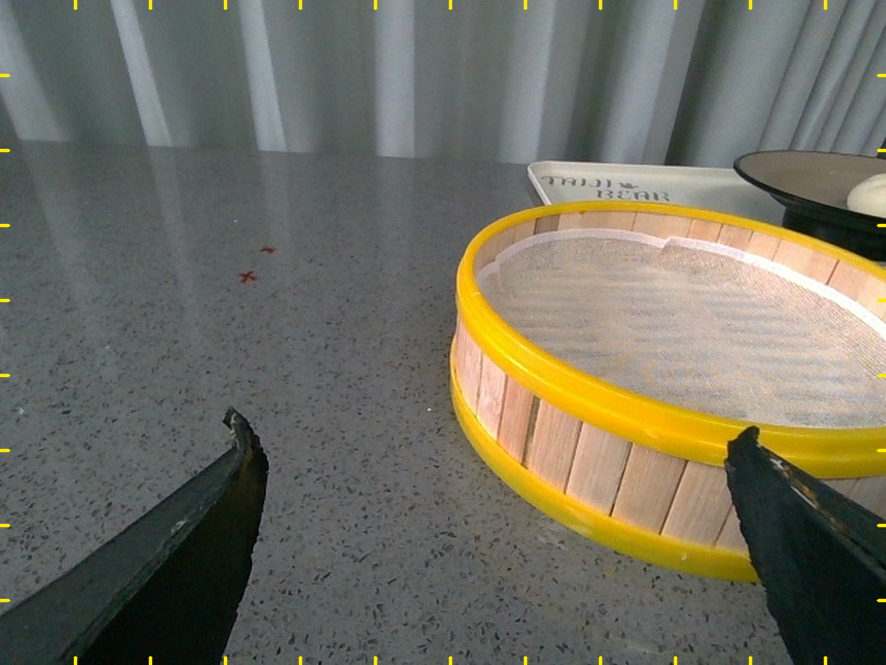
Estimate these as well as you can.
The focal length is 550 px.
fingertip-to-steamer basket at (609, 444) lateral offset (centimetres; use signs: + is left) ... -4.8
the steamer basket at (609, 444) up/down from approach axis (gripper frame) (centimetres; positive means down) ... +5.9
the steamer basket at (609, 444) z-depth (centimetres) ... 19.1
